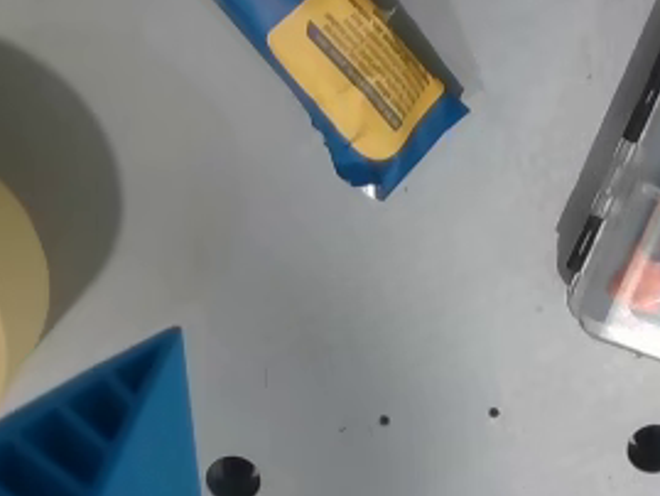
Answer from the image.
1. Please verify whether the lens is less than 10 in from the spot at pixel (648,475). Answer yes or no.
no
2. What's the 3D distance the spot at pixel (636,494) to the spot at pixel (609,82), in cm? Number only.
14.2
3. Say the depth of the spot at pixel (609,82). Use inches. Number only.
17.3
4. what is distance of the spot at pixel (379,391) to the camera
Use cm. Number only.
48.1
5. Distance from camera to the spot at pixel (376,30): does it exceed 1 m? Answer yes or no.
no
